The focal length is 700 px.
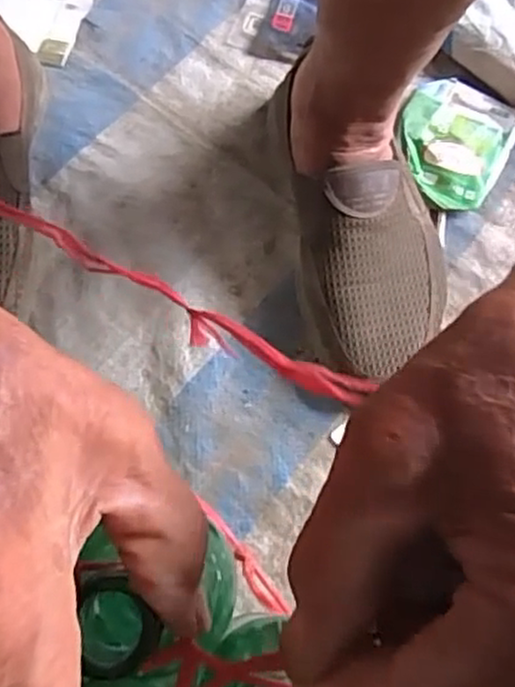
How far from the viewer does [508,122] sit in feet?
1.847

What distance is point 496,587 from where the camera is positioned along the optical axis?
147 millimetres

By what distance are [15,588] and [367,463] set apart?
81 millimetres

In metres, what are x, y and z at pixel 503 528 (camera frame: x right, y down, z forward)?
(0.050, 0.037, 0.148)

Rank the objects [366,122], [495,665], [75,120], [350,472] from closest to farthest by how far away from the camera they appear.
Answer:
[495,665]
[350,472]
[366,122]
[75,120]

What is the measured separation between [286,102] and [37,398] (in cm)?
38.7

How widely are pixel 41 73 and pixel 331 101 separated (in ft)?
0.867

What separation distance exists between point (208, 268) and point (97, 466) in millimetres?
343

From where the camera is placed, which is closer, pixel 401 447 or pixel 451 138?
pixel 401 447

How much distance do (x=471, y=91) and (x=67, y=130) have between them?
340mm

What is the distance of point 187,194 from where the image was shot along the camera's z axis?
534mm

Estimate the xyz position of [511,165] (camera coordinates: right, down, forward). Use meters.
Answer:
(0.208, -0.148, 0.560)

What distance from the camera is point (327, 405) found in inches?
19.30

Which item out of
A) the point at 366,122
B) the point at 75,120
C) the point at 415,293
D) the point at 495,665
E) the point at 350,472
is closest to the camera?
the point at 495,665

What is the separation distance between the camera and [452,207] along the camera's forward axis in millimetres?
542

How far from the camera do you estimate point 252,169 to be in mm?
546

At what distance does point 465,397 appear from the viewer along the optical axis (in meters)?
0.157

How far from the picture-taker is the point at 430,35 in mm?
357

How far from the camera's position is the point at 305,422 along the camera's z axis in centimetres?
48.6

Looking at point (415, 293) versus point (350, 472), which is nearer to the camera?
point (350, 472)

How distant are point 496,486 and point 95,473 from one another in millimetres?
97

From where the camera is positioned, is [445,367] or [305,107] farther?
[305,107]

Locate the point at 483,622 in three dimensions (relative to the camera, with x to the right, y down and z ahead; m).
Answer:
(0.045, 0.055, 0.148)
